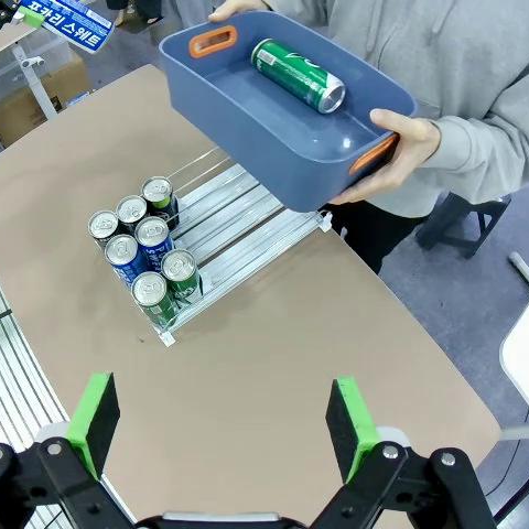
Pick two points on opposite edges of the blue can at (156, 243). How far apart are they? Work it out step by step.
Actual size ≈ 4.5 cm
Opposite edges: (143, 249), (170, 237)
Size in pixels = √((170 − 143)² + (249 − 237)²) = 30 px
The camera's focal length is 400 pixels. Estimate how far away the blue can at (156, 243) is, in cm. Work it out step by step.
Depth = focal length × actual size / size in pixels = 400 × 4.5 / 30 = 60.0 cm
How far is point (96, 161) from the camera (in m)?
0.84
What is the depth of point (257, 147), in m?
0.43
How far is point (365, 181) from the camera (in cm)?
44.8
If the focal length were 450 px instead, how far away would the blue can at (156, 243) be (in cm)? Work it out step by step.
Depth = focal length × actual size / size in pixels = 450 × 4.5 / 30 = 67.5 cm
